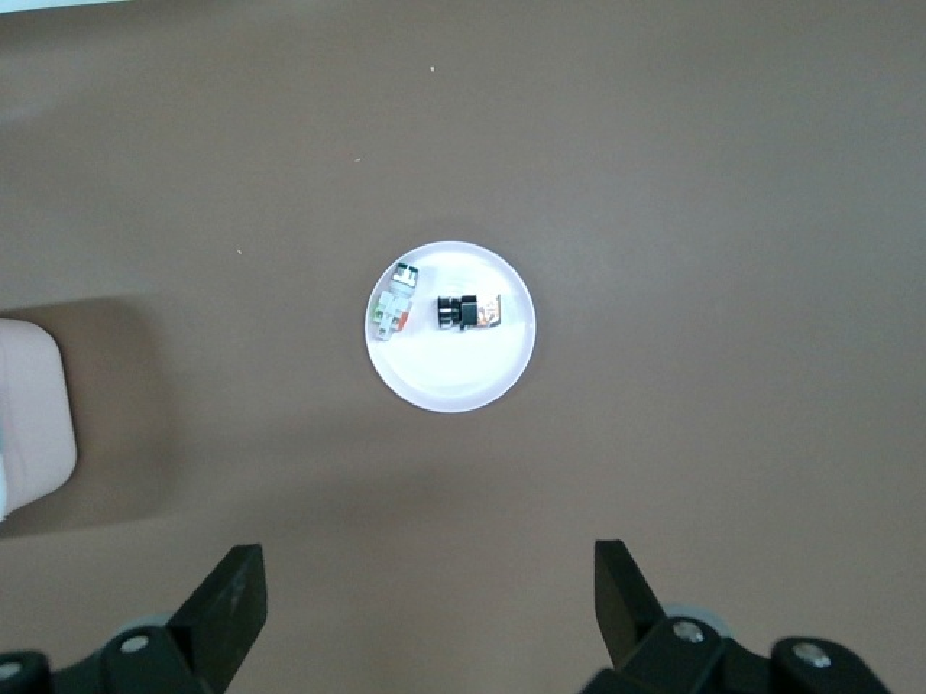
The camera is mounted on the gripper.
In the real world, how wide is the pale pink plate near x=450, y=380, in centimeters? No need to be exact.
The pale pink plate near x=450, y=380: about 19 cm.

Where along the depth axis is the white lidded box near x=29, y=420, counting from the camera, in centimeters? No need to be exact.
It's 55 cm away.

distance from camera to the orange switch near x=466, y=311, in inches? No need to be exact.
I'd estimate 24 in.

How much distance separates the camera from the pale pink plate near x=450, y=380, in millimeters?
624 mm or so.

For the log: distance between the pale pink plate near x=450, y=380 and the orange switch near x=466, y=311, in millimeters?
~82 mm

